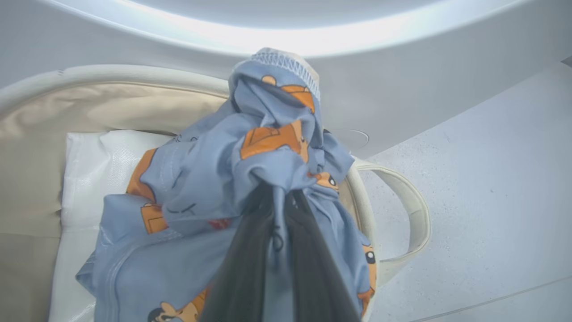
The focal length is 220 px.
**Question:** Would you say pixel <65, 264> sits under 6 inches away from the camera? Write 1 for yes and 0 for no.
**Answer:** 0

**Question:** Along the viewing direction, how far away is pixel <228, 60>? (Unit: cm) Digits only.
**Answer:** 18.2

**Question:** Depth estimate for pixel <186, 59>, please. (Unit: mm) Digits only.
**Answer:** 180

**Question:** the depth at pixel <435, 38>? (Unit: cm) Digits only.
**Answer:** 15.1

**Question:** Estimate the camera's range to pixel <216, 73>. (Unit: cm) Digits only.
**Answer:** 18.9

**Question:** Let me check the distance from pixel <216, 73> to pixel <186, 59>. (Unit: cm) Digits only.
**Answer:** 2.6

